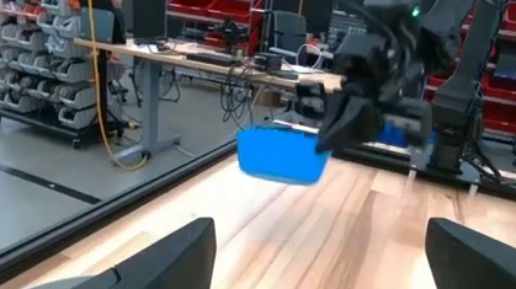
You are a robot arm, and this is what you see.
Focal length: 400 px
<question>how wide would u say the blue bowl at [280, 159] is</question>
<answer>About 0.062 m across.</answer>
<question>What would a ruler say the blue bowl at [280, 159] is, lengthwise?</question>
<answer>0.103 m end to end.</answer>
